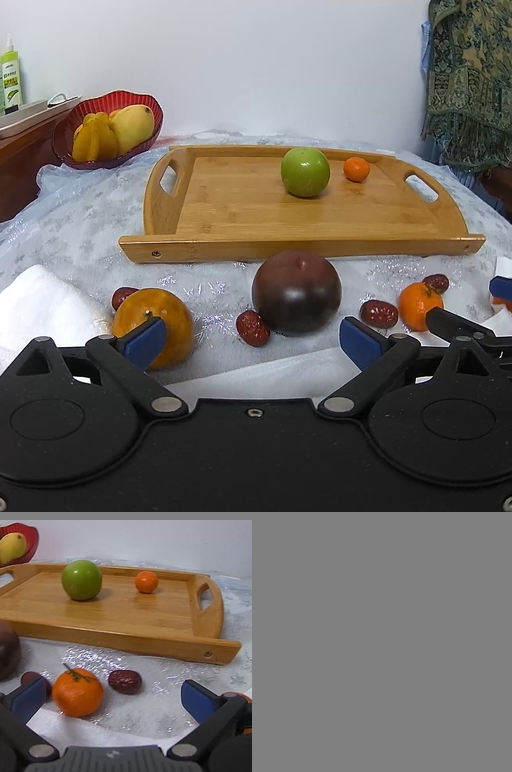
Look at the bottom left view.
How wide is the small mandarin at column 146, row 581 from the gripper's point of view?
1) 4cm
2) 2cm
1)
whats closer to the camera the wooden tray at column 150, row 622 or the small mandarin at column 146, row 581
1) the small mandarin
2) the wooden tray
2)
Can you tell how far the green apple at column 81, row 580 is from the camera?
1) 17cm
2) 33cm
2)
